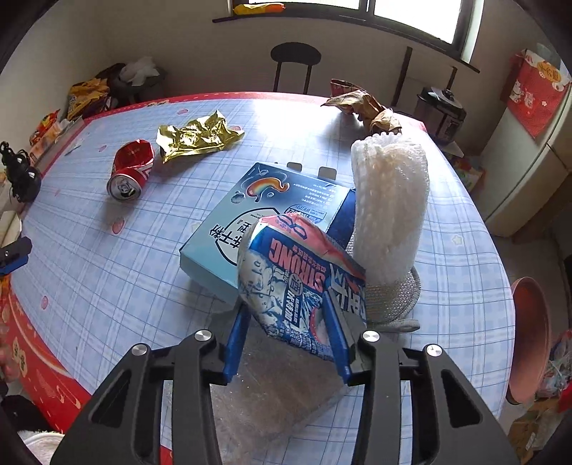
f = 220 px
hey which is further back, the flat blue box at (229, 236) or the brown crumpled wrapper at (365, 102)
The brown crumpled wrapper
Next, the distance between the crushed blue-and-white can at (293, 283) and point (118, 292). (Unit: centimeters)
About 22.8 cm
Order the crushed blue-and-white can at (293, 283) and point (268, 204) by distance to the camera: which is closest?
The crushed blue-and-white can at (293, 283)
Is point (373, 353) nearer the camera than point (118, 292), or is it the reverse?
Point (373, 353)
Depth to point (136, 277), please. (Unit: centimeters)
About 21.6 cm
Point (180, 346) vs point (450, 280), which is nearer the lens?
Point (180, 346)
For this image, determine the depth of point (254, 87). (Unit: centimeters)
About 106.7 cm
